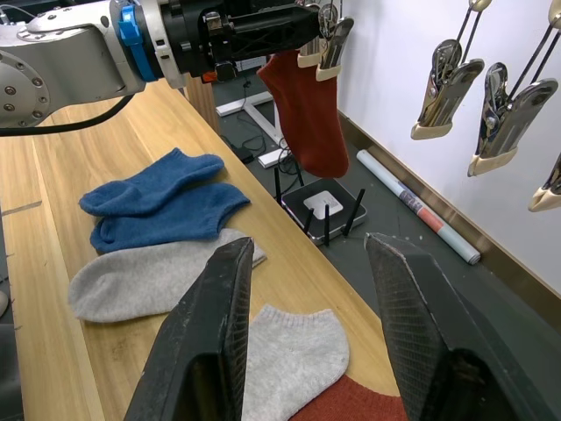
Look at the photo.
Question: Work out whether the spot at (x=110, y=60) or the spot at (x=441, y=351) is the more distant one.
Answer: spot at (x=110, y=60)

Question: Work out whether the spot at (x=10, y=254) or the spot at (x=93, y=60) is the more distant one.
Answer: spot at (x=10, y=254)

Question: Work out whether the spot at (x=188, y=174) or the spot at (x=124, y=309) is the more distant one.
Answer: spot at (x=188, y=174)

